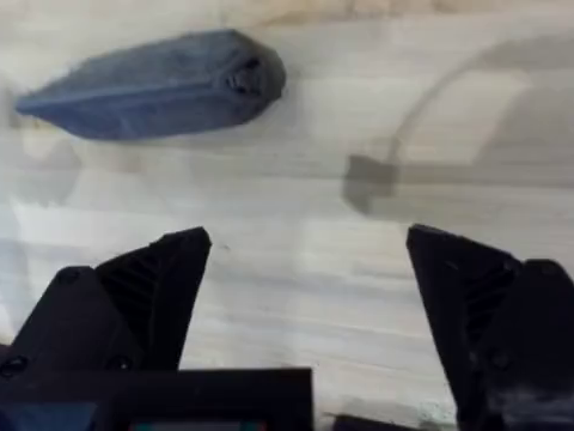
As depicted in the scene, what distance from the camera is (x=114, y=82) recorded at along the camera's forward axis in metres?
0.372

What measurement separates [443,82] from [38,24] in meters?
0.424

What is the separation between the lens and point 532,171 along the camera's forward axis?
34.1 cm

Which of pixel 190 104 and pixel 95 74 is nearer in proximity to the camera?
pixel 190 104

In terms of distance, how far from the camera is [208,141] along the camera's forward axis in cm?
43.6

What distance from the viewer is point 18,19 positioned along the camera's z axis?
485mm

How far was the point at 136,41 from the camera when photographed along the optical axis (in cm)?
44.0

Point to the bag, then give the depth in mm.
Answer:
[157, 83], 355 mm

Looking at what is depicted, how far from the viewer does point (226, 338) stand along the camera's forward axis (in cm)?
48.0

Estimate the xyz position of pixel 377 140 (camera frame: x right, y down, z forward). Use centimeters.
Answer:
(7.9, -6.5, 37.8)

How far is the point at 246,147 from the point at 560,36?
27.3 cm

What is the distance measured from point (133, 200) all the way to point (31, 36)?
21.0 cm

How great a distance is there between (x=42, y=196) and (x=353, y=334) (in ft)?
1.287

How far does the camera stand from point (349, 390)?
44.2cm

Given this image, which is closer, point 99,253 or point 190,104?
point 190,104

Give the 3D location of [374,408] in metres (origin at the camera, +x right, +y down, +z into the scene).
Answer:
(0.088, 0.193, 0.437)

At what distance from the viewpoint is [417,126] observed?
0.364m
